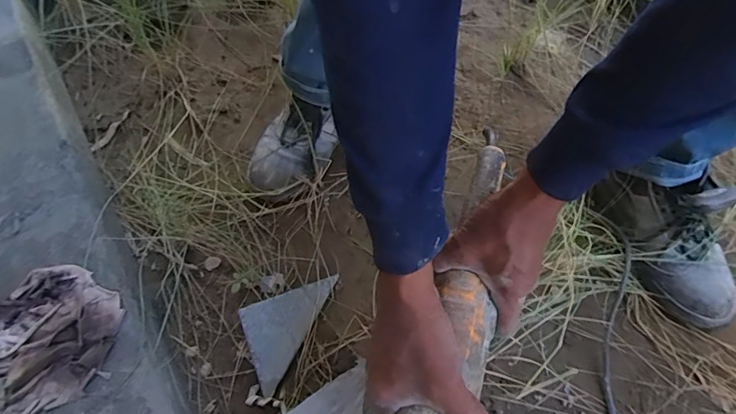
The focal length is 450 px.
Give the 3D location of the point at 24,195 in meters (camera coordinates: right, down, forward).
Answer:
(-0.431, -0.015, 0.579)

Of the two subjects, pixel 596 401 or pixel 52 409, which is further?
pixel 596 401

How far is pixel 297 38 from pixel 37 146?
385 mm

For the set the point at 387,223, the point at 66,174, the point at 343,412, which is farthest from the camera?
the point at 66,174

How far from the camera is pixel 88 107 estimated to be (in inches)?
32.41

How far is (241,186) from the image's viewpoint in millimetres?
703

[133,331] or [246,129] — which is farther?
[246,129]

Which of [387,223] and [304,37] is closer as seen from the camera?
[387,223]

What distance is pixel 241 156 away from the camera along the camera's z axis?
742 mm

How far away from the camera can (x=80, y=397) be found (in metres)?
0.44

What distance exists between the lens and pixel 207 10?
92.5 centimetres

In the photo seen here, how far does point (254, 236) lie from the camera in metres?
0.66

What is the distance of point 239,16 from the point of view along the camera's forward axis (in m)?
0.96

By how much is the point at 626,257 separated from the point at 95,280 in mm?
643

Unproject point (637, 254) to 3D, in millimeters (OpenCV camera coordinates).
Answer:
(357, 62, 595)

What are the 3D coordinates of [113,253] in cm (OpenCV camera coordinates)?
(-30.1, 5.5, 54.2)

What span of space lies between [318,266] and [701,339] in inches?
19.47

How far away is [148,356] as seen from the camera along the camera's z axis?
1.532ft

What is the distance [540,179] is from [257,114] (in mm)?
591

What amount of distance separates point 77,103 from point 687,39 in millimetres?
900

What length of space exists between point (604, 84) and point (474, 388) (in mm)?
239

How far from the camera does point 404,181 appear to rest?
29.7 cm

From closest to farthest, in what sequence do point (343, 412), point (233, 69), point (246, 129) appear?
point (343, 412)
point (246, 129)
point (233, 69)
